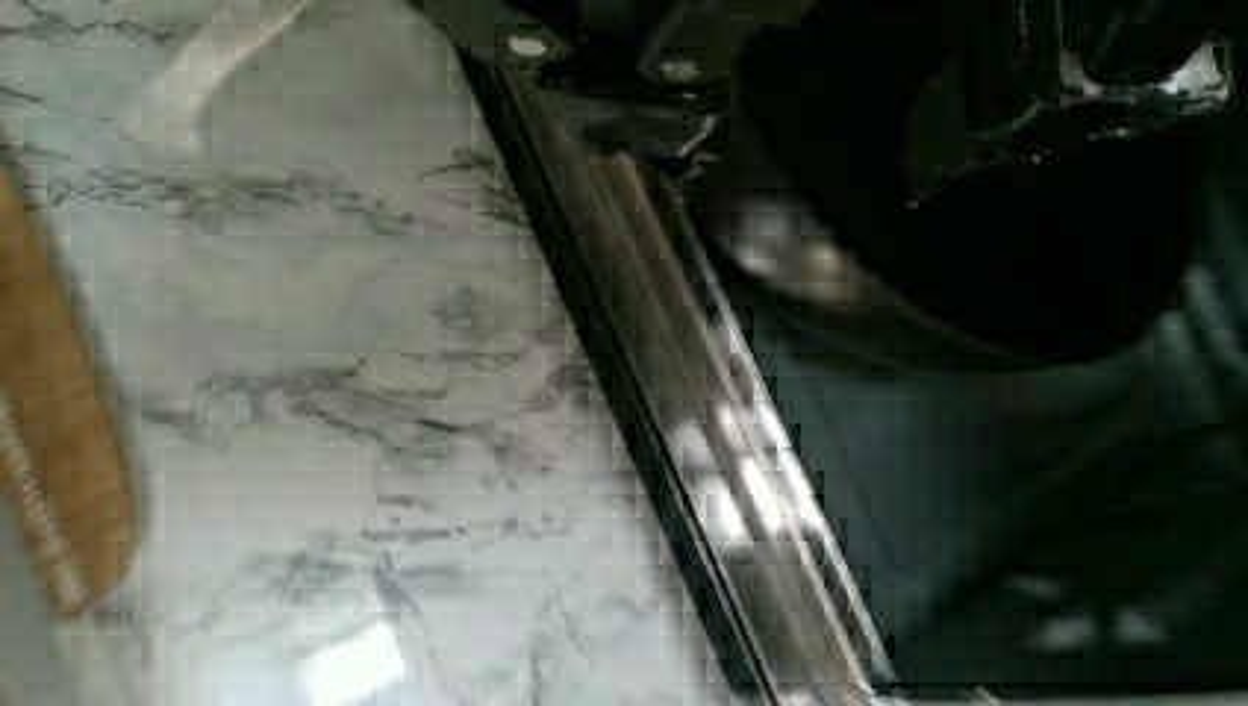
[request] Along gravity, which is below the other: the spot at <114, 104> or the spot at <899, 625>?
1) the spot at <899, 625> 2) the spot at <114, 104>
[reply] 2
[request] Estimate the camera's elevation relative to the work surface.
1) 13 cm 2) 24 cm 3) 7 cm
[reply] 2
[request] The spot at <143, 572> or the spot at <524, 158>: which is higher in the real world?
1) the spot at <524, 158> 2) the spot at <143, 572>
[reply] 1
